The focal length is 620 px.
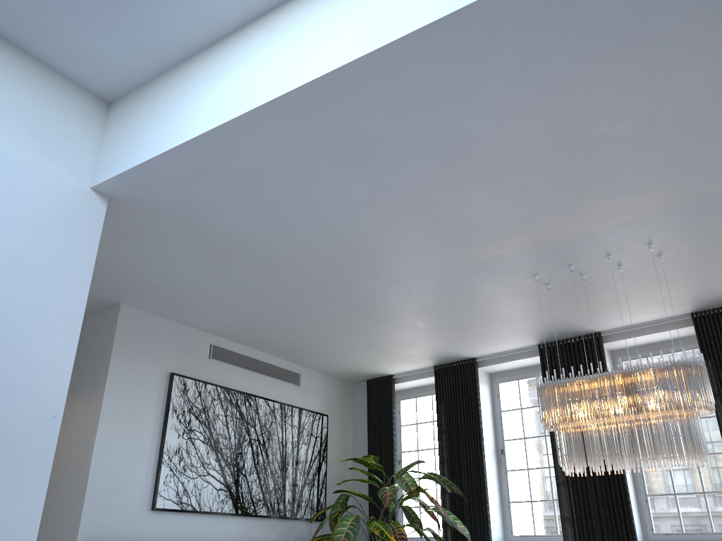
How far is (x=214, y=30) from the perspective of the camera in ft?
12.5

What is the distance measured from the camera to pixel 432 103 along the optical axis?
3.34 meters

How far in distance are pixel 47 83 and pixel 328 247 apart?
2.25 meters

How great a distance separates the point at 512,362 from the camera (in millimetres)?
7465

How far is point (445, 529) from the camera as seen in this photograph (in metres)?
7.12

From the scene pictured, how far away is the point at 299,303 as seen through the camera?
19.7 ft

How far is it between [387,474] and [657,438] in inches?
170

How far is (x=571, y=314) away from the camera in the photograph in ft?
20.6

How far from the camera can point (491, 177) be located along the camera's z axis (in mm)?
3993

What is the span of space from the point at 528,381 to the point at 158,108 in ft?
18.1

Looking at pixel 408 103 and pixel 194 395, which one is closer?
pixel 408 103

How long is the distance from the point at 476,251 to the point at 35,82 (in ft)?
11.0

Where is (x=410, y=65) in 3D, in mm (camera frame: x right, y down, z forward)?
(246, -888, 3086)

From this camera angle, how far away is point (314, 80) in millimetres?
3185

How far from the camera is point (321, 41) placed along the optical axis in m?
3.26

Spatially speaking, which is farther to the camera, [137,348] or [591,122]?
[137,348]

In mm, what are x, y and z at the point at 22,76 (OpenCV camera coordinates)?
(-2123, -1060, 3915)

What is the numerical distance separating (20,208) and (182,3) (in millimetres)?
1539

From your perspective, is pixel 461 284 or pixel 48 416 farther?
pixel 461 284

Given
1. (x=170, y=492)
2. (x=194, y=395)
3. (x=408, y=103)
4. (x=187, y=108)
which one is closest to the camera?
(x=408, y=103)

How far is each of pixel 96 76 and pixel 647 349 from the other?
598cm

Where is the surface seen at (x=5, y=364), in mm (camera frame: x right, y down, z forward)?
(-1931, 648, 3397)

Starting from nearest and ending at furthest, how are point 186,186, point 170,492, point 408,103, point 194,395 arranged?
point 408,103 → point 186,186 → point 170,492 → point 194,395
